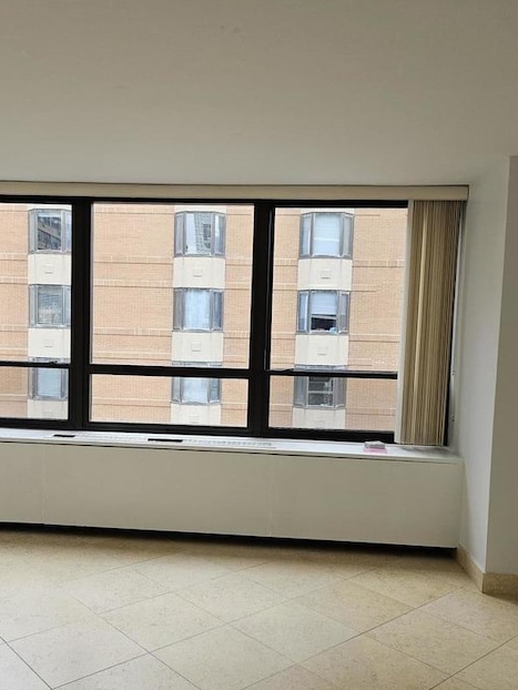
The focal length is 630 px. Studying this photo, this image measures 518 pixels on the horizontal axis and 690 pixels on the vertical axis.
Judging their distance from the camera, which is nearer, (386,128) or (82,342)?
(386,128)

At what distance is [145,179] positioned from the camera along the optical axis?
14.0 feet

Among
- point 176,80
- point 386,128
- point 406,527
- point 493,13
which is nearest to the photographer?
point 493,13

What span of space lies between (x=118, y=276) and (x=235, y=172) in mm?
1243

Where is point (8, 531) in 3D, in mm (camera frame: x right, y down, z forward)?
(-1775, 1323, 4327)

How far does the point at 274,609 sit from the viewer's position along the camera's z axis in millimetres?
3308

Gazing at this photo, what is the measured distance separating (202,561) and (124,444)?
952 millimetres

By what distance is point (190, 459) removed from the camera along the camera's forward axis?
426cm

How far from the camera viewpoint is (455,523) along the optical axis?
415 cm

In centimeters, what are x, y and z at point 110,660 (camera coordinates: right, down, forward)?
(-66, 140, 270)

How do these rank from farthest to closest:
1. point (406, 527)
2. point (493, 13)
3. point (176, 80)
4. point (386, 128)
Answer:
1. point (406, 527)
2. point (386, 128)
3. point (176, 80)
4. point (493, 13)

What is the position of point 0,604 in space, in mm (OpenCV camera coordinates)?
(-1365, 1368, 3206)

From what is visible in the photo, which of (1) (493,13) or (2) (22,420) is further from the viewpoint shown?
(2) (22,420)

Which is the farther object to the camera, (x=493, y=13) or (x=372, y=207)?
(x=372, y=207)

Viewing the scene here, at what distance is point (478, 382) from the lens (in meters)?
3.92

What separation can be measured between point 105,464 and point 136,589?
3.42ft

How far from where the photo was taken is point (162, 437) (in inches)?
177

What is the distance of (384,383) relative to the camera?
4.62 metres

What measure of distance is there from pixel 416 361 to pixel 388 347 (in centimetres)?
26

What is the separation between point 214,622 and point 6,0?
2778 mm

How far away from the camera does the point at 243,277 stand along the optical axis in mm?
4639

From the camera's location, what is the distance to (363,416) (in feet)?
15.2

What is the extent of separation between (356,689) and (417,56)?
2.46m
